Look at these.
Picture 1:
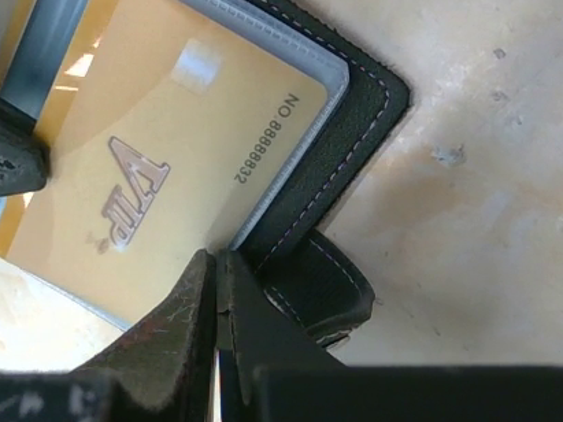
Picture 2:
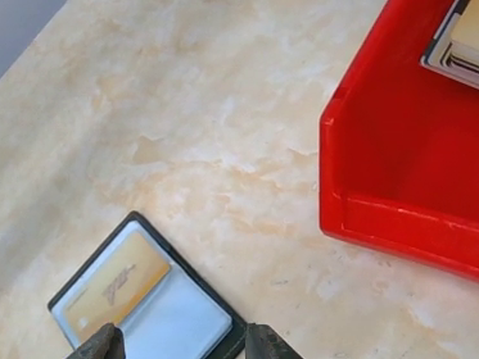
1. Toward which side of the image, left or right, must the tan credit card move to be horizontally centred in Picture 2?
right
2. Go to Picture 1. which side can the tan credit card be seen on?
left
